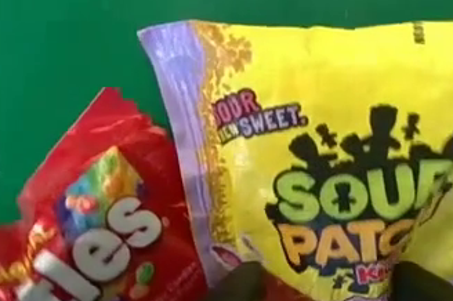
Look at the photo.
<question>If someone pokes the right side of the red packet at (35, 294) from the camera's perspective, does it slide farther or closer with respect to the yellow candy packet at (330, 119)?</question>
<answer>farther</answer>
<question>Which side of the photo, bottom or top, should a crop start from so that the red packet at (35, 294) disappears before the yellow candy packet at (330, 119)?</question>
<answer>bottom</answer>
<question>If you slide a sheet of paper down over the printed photo from its top edge, which of the yellow candy packet at (330, 119) or the red packet at (35, 294) gets hidden first?</question>
<answer>the yellow candy packet</answer>
<question>Does the yellow candy packet at (330, 119) come after or before the image centre in a left-to-right scan?</question>
<answer>after</answer>
<question>As a diptych made by cutting this image in two, which panel omits the red packet at (35, 294), left or right?</question>
<answer>right</answer>
